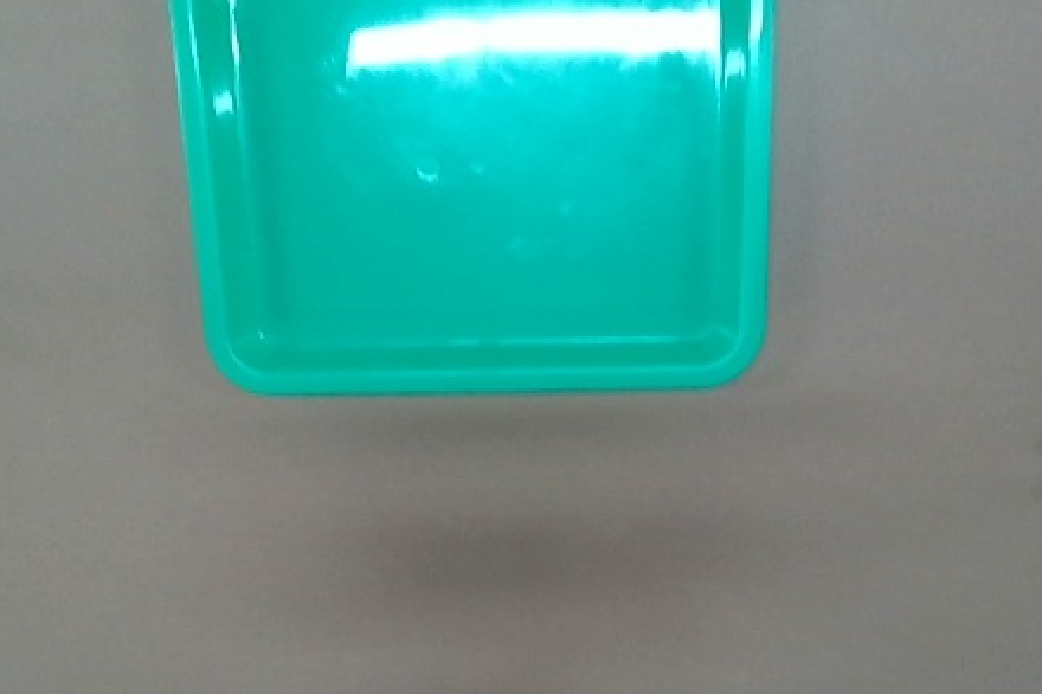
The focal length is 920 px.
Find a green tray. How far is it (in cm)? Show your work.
Location: (481, 131)
Opposite edges: (184, 158), (771, 143)
Size in the image = sqrt((771 - 184)**2 + (158 - 143)**2) = 587 px
Actual size ~ 33.2 cm
Depth = focal length * actual size / size in the image = 920 * 33.2 / 587 = 52.0 cm
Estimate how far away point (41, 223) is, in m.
0.564
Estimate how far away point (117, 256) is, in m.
0.567
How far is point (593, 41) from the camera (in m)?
0.523
